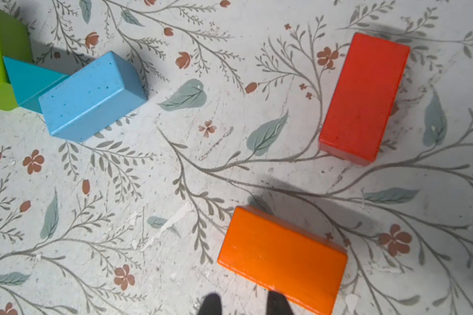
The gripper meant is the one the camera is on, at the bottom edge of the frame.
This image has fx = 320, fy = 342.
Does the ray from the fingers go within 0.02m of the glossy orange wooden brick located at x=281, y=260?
No

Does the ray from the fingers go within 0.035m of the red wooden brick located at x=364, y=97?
No

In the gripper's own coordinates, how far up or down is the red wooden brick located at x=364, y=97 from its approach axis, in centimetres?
2.6 up

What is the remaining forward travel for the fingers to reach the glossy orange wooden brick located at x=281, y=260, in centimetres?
5.3

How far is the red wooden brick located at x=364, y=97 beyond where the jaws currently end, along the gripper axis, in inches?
3.7

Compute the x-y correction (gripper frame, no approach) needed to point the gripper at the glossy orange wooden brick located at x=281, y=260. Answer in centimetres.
1.6 to the right, 3.8 down

